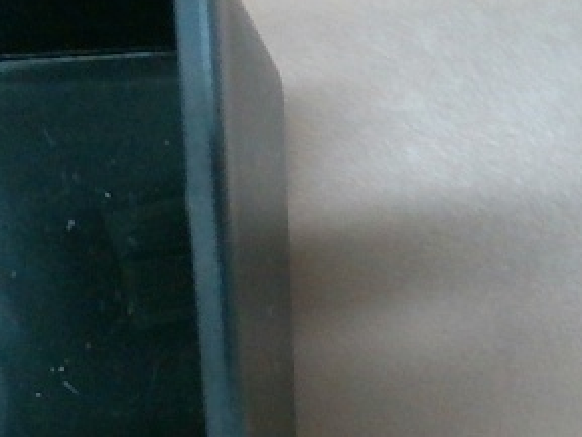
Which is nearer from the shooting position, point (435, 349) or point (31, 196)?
point (31, 196)

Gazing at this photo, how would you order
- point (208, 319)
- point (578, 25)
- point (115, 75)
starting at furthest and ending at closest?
point (578, 25), point (115, 75), point (208, 319)

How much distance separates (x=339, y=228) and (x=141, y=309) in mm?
71

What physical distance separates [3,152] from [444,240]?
12.5 centimetres

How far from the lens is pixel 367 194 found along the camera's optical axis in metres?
0.24

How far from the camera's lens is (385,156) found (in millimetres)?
238

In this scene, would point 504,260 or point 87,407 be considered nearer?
point 87,407

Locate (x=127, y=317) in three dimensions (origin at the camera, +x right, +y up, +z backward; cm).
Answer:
(-4.1, -2.5, -19.8)

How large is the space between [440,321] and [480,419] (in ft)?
0.11

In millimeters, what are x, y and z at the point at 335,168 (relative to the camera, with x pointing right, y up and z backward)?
(14, 15, -241)

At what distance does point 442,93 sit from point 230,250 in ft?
0.53

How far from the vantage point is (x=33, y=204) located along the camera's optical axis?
7.80 inches

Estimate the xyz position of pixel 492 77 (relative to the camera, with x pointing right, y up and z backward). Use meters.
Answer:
(0.059, 0.041, -0.233)

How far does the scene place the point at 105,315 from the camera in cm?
19.8

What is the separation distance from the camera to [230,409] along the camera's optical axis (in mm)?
87

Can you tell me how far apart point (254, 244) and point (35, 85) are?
10.9 cm

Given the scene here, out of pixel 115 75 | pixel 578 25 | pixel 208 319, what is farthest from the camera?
pixel 578 25

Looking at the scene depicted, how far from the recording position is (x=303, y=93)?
0.24 metres

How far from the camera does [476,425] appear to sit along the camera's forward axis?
0.775ft

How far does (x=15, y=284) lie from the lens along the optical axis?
0.20 metres

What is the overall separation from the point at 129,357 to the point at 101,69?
0.07 meters

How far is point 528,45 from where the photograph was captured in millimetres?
232

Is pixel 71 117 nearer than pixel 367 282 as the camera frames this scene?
Yes
